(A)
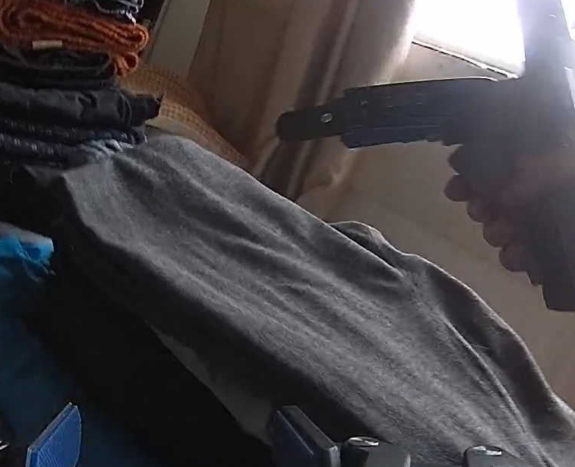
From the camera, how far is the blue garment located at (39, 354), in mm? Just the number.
393
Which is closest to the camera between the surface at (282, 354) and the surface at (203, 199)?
surface at (282, 354)
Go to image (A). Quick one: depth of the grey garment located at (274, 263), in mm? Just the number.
396
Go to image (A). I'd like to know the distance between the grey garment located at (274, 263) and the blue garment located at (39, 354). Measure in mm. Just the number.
189
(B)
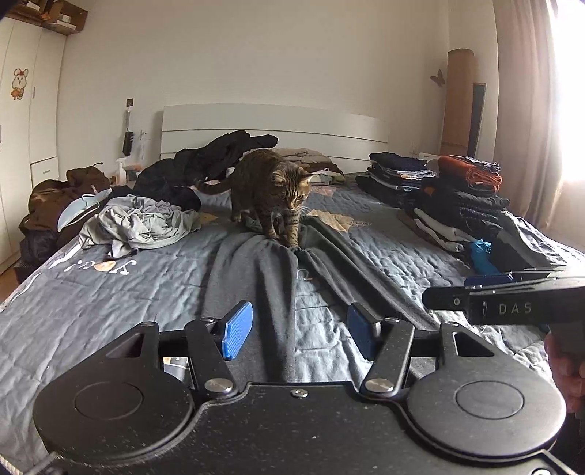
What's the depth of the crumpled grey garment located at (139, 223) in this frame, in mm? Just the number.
664
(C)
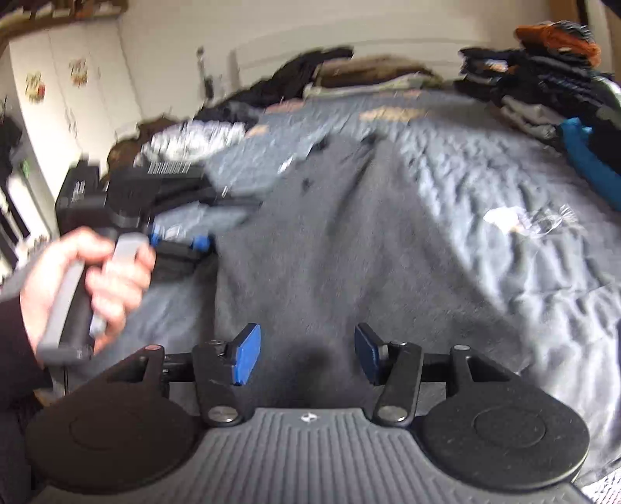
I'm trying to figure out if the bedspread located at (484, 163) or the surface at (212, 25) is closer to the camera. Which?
bedspread located at (484, 163)
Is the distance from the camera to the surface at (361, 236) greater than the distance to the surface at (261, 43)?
No
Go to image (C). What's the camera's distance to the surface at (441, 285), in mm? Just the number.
201
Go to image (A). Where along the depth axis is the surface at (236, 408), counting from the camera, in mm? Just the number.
318
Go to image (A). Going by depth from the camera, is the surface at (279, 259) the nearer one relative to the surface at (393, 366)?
No
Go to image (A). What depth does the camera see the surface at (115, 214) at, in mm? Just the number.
378
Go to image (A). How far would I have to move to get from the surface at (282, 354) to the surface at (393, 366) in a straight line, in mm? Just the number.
74
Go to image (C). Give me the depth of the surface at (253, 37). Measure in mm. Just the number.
1539
